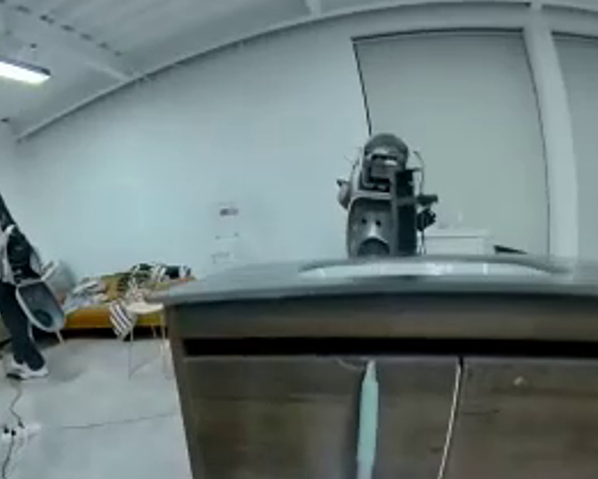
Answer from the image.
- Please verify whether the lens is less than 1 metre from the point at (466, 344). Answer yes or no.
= yes
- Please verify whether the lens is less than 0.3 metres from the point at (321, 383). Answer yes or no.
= no
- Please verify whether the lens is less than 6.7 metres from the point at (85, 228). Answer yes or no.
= yes
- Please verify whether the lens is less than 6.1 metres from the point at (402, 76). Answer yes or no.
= yes
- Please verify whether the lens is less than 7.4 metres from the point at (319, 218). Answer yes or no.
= yes
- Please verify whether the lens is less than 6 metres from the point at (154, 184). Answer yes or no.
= yes
